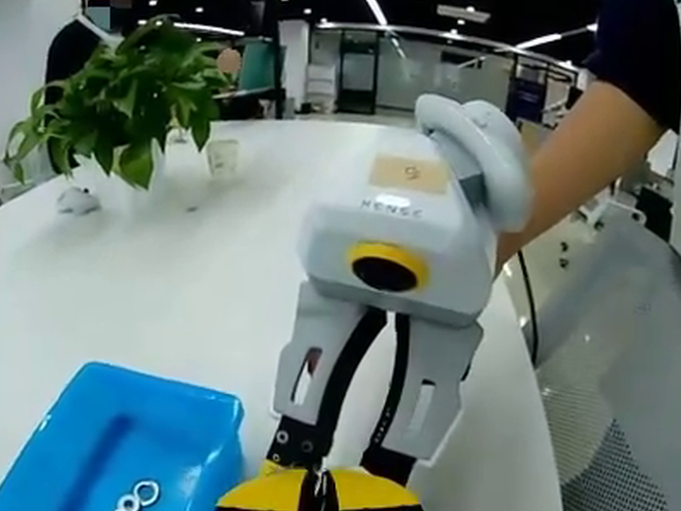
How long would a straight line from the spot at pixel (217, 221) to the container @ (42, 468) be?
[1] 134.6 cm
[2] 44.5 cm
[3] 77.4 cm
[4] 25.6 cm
2
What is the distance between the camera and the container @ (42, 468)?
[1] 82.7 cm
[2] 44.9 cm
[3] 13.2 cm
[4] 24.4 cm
3
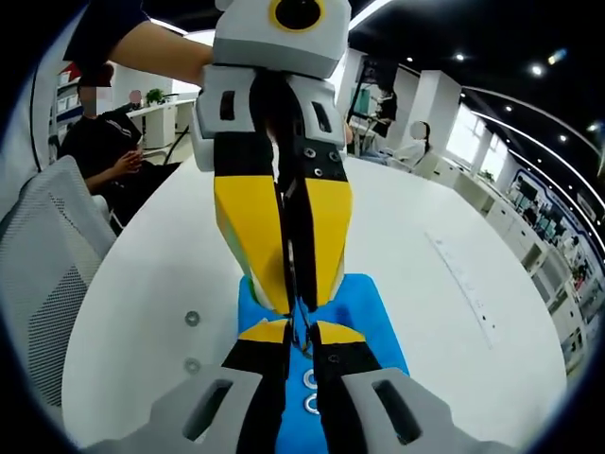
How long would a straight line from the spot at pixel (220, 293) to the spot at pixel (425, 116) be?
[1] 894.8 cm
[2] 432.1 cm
2
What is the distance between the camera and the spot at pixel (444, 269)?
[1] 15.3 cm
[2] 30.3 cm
2
